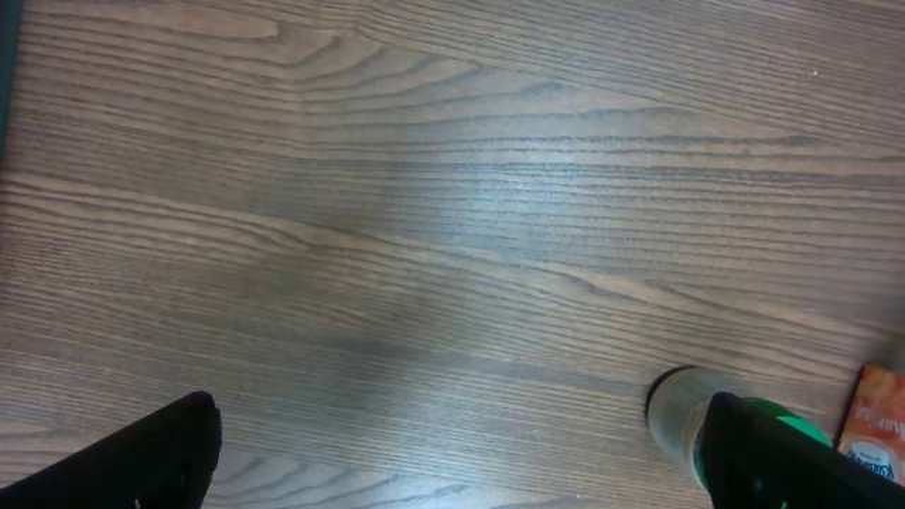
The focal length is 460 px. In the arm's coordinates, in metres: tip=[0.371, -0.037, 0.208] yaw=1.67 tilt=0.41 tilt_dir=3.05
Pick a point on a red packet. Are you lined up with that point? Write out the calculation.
Red packet: at (871, 440)
Spot straight below the gripper: (426, 287)
Gap right in the image ≈ 0.306 m
Gap up in the image ≈ -0.103 m
Image right, in the arm's axes = (cos(yaw), sin(yaw)) = (cos(1.67), sin(1.67)) = (-0.099, 0.995)
Image up, in the arm's axes = (-sin(yaw), cos(yaw)) = (-0.995, -0.099)
Move = gap right * image right + gap up * image up = 0.306 * (-0.099, 0.995) + (-0.103) * (-0.995, -0.099) = (0.072, 0.315) m
Goal = tip + move = (0.371, -0.037) + (0.072, 0.315) = (0.443, 0.278) m
Length of the move = sqrt(0.072^2 + 0.315^2) = 0.323 m
Lined up (within 0.02 m)? 0.323 >= 0.02, so no
